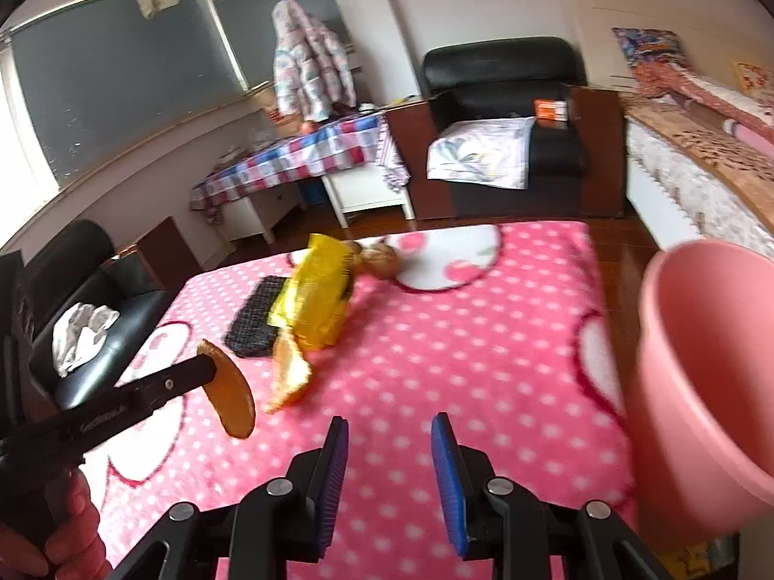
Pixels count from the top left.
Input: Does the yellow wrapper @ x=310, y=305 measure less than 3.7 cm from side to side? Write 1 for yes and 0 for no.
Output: 0
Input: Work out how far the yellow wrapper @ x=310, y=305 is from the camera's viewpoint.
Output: 255 mm
